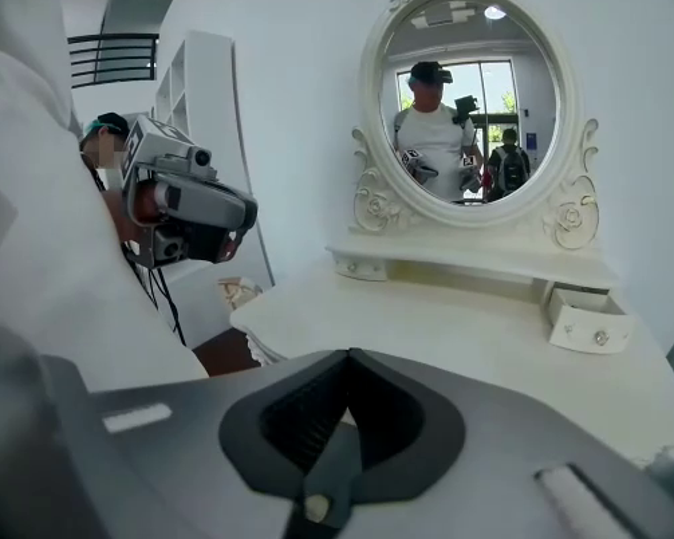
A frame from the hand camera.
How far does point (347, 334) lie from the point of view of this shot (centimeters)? Its depth is about 38.2 centimeters.
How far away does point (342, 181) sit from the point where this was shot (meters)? The camera is 0.629 meters from point (342, 181).
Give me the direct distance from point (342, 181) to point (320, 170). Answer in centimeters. I'd say 9.7 centimeters.
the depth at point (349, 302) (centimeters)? Around 47.6 centimeters.
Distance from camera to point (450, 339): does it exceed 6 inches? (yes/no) Yes
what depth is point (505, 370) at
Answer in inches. About 9.3 inches.
